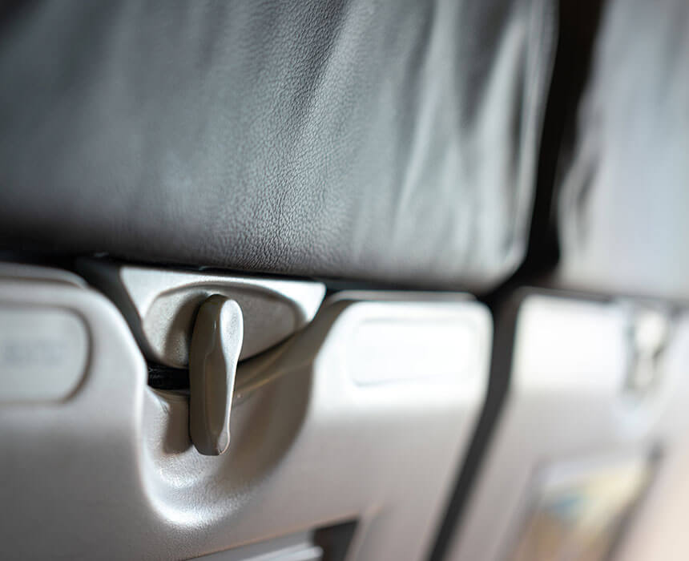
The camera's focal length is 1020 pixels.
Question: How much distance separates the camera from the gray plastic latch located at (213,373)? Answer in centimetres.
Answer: It's roughly 33.9 cm from the lens.

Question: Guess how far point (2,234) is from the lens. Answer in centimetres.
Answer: That's 28.4 cm.

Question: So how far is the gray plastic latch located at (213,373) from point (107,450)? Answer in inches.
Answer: Roughly 1.8 in in a straight line.

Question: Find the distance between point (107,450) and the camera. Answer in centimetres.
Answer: Its depth is about 31.3 cm.

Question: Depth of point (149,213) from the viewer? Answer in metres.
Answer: Point (149,213) sits about 0.307 m away.

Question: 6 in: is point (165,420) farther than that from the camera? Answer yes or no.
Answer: yes

